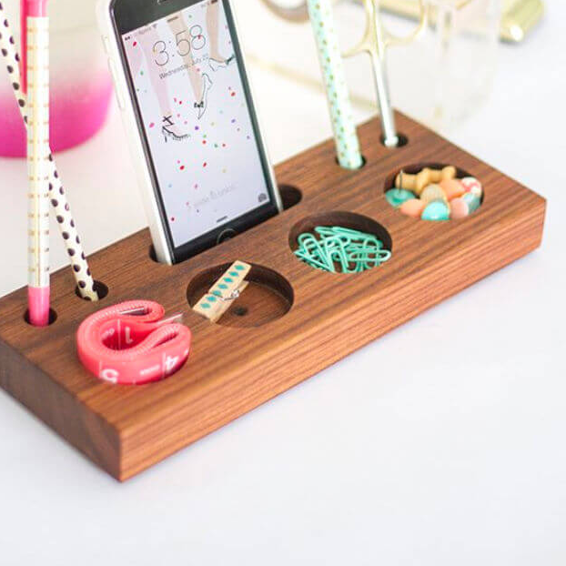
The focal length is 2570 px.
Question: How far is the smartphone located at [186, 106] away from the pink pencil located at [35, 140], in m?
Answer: Roughly 0.089 m.

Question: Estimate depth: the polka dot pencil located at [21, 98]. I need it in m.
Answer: Roughly 0.972 m.

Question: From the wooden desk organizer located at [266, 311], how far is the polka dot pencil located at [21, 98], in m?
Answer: Roughly 0.133 m.

